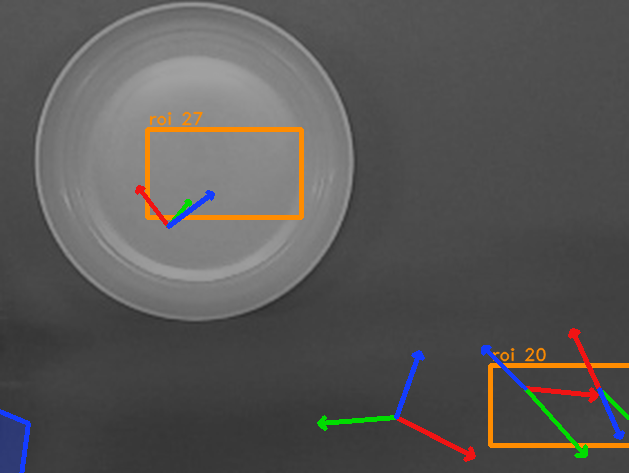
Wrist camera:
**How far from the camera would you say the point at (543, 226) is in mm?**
582 mm

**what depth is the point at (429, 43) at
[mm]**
559 mm

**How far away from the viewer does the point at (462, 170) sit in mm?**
573 mm

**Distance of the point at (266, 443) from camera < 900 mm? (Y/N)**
Y

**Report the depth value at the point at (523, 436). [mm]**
602 mm

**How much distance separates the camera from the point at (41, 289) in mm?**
559 mm

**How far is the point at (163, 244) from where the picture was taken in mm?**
556 mm

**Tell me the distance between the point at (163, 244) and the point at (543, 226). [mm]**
248 mm

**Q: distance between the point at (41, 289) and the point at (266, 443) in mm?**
185 mm

